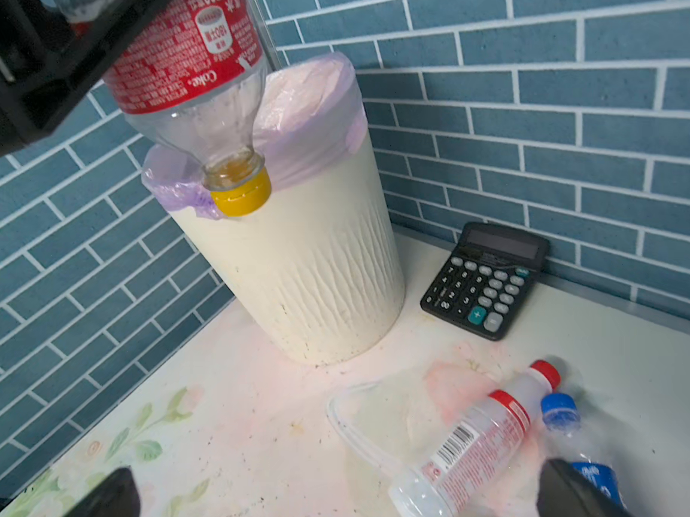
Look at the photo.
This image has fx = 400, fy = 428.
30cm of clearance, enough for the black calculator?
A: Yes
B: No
A: Yes

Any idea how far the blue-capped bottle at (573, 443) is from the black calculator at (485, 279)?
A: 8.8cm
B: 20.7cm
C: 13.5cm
B: 20.7cm

